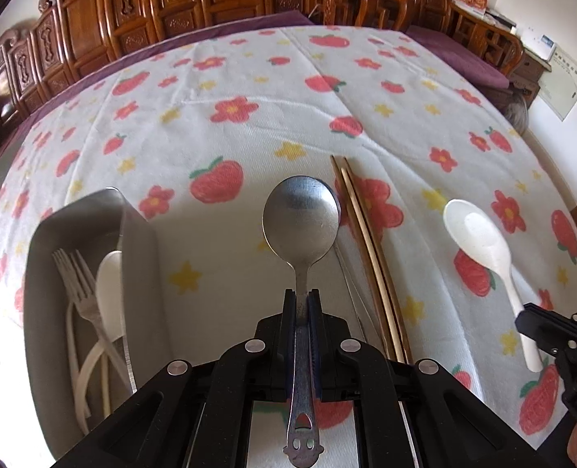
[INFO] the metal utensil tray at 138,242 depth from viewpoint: 14.8 centimeters
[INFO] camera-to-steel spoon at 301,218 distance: 13.4 centimeters
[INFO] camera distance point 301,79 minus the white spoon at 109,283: 14.7 centimeters
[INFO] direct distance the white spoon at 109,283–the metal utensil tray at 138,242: 3.9 centimeters
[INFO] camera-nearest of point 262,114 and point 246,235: Point 246,235
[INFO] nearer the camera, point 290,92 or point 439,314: Point 439,314
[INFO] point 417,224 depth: 18.9 centimeters
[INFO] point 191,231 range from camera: 19.0 centimeters
